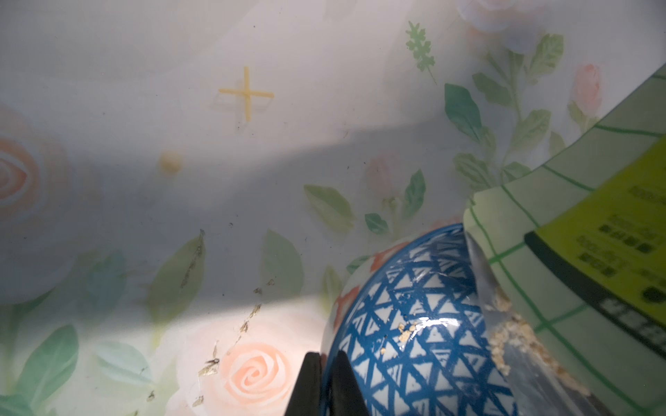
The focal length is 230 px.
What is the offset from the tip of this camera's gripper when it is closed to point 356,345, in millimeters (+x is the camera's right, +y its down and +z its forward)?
(18, 17, 42)

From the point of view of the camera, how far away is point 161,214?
141mm

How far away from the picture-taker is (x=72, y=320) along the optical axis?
0.13m

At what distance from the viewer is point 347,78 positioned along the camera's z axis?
0.17m

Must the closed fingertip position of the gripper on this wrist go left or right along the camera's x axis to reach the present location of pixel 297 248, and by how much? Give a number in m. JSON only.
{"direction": "left", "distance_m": 0.020}

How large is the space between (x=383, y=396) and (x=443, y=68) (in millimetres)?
231

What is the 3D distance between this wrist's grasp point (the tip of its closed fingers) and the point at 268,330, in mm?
78

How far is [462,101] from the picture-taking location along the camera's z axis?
0.20 meters

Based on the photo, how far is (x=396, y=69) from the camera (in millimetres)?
180

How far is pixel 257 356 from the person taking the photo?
15.9cm

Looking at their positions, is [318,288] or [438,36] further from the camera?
[438,36]

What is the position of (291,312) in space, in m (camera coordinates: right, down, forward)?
(-0.024, 0.059, 0.164)

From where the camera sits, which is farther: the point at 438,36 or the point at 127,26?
the point at 438,36

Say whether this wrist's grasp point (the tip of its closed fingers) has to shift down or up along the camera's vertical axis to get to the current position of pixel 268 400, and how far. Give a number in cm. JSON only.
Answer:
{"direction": "down", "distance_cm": 6.5}

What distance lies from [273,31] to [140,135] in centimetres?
10.5

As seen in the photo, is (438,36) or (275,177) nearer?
(275,177)

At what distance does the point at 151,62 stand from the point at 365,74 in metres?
0.14

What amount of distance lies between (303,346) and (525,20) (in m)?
0.33

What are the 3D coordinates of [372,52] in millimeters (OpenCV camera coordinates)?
(35, -120, 175)

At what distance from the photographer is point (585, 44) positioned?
233mm

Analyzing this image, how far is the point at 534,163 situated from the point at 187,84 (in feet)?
0.97

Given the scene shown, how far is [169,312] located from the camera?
0.14m

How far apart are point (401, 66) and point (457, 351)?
0.643 feet

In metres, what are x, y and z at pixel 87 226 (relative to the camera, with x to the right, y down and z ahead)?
(-0.135, 0.002, 0.132)

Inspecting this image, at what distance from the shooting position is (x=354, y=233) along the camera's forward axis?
0.17 metres
